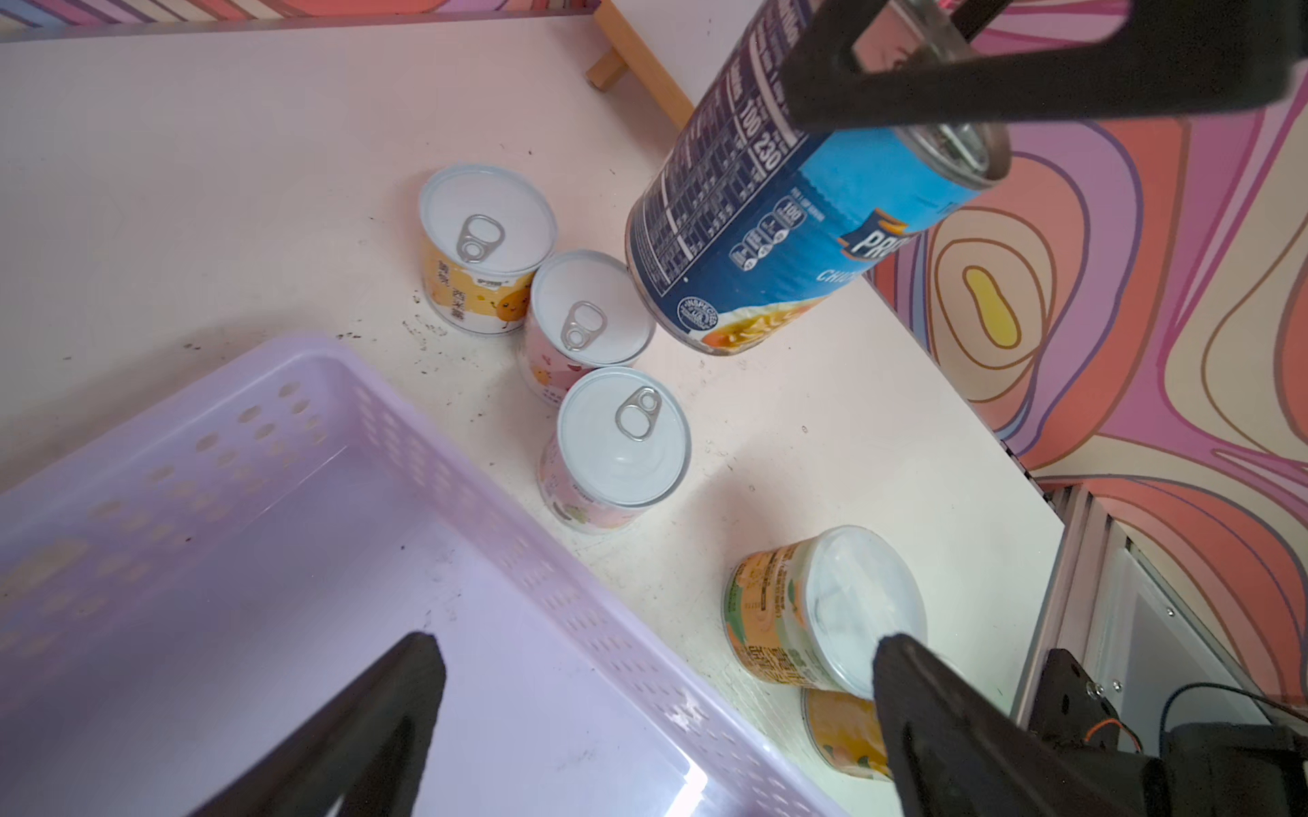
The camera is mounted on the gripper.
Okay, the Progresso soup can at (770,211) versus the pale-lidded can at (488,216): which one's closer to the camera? The Progresso soup can
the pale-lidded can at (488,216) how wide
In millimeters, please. 67 millimeters
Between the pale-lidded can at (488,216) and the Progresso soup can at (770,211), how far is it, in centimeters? 18.0 centimeters
